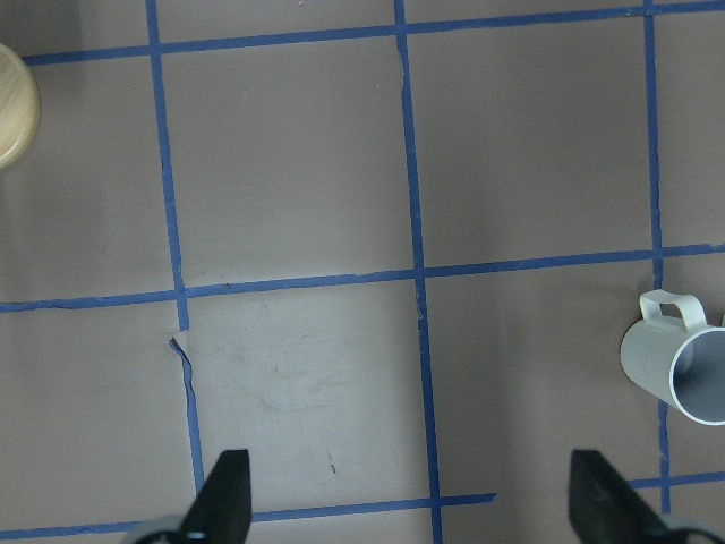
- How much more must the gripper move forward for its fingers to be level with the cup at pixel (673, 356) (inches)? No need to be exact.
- Around 11 in forward.
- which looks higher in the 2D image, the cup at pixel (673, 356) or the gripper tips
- In the 2D image, the cup at pixel (673, 356) appears higher than the gripper tips.
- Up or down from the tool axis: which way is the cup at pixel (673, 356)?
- It's down in the gripper's frame.
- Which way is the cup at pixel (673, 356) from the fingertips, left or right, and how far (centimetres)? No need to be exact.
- My estimate is 25 cm right.
